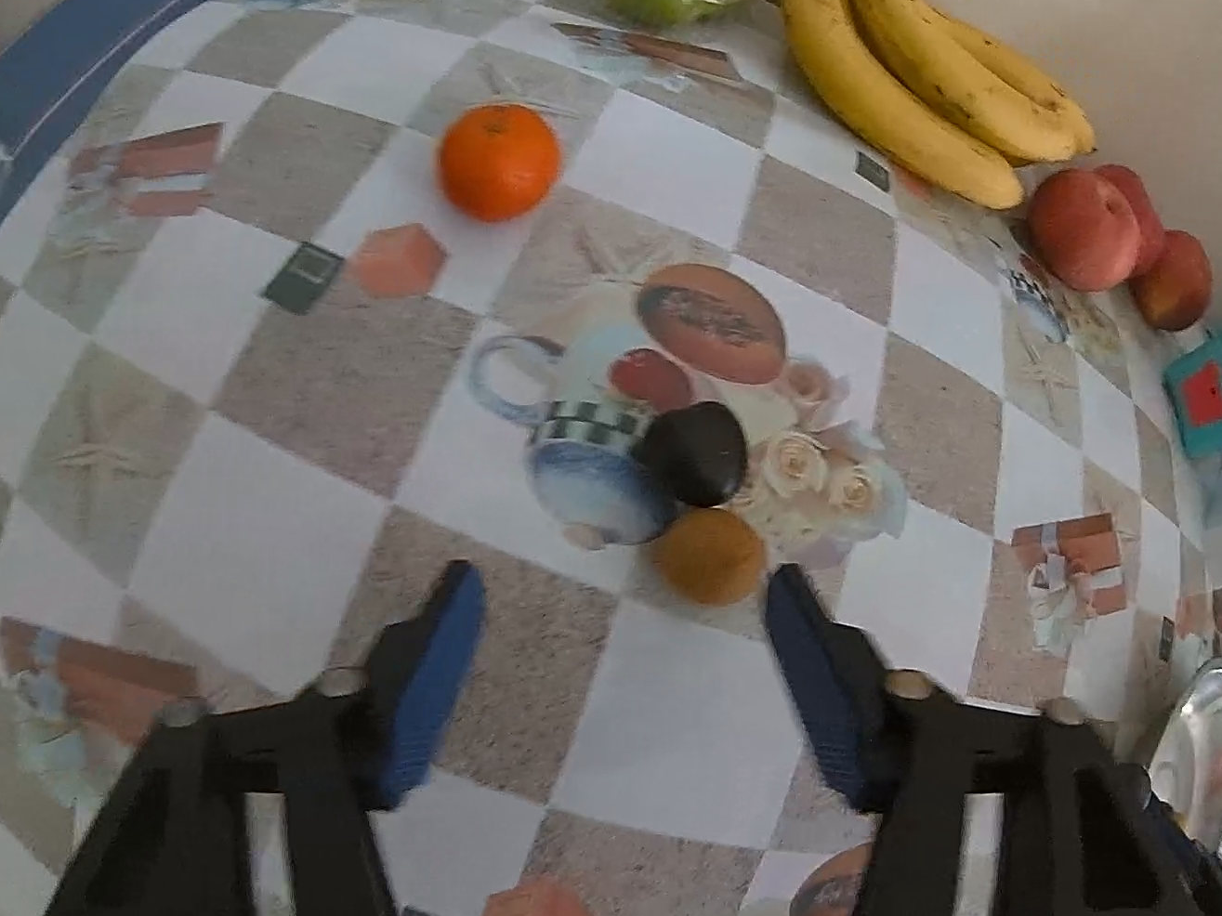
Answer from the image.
Reading the picture like a line of English text, which of the small brown fruit seen at (710, 556) or the orange seen at (499, 161) would you reach last?
A) the orange
B) the small brown fruit
B
Which way should a wrist camera swing, right or left, to re-center its view from the small brown fruit seen at (710, 556) to the orange seen at (499, 161)?
A) left
B) right
A
